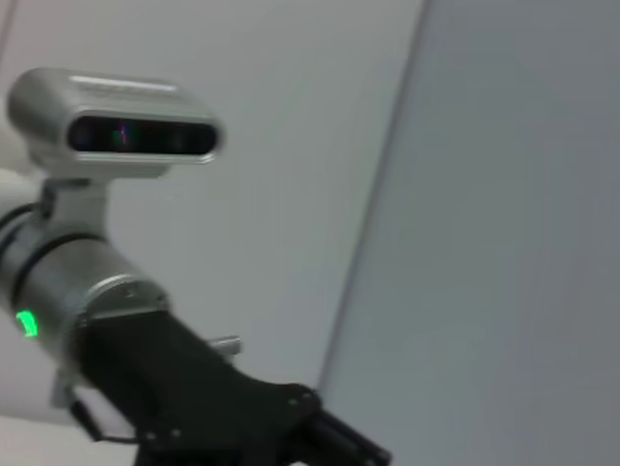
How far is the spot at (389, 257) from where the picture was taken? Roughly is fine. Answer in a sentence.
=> That's 37 inches.
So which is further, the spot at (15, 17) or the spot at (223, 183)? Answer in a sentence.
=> I'd go with the spot at (223, 183).
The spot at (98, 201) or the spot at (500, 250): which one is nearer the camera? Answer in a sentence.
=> The spot at (98, 201) is nearer.
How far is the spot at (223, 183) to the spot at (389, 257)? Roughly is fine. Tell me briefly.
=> About 8 inches, straight-line.
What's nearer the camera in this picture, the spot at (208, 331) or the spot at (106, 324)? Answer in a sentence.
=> The spot at (106, 324) sits closer.
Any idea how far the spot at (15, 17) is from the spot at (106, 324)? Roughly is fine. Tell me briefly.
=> 17 inches
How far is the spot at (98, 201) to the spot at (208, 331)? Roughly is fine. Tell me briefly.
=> About 18 inches apart.
